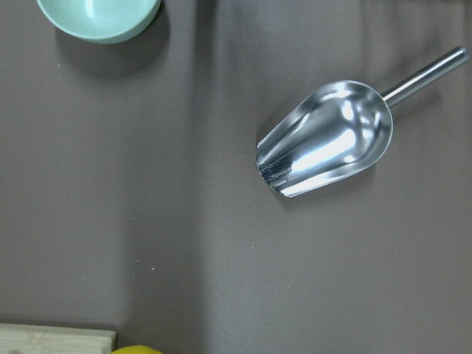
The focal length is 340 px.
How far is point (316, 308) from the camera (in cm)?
38.7
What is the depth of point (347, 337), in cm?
38.5
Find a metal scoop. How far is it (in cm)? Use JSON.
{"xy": [324, 141], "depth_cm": 36.8}
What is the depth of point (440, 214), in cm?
38.8
